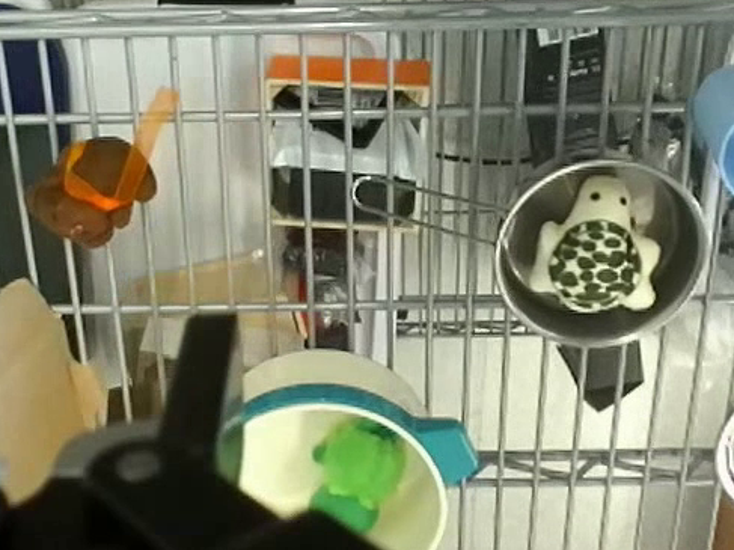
For this image, determine the depth of the small round silvery metal pot @ column 677, row 256.
(1) 557 millimetres
(2) 970 millimetres
=> 1
Distance of the small cream-white plush turtle @ column 597, row 262 from the lens?
(1) 789 millimetres
(2) 1135 millimetres
(3) 1631 millimetres
(4) 549 millimetres
=> 4
I want the depth gap: how far behind the surface at column 36, row 154 is the surface at column 287, row 247?
(1) 921 millimetres
(2) 197 millimetres
(3) 425 millimetres
=> 3
Is the surface at column 443, row 12 out past 1000 millimetres from the camera?
(1) Yes
(2) No
=> 2
What's the as-the-crow-flies distance from the small cream-white plush turtle @ column 597, row 262 to the surface at column 79, row 535?
(1) 163 millimetres
(2) 97 millimetres
(3) 274 millimetres
(4) 461 millimetres
=> 4
what's the gap in depth from the surface at column 88, row 513 to the surface at column 213, row 267
(1) 898 millimetres
(2) 522 millimetres
=> 1
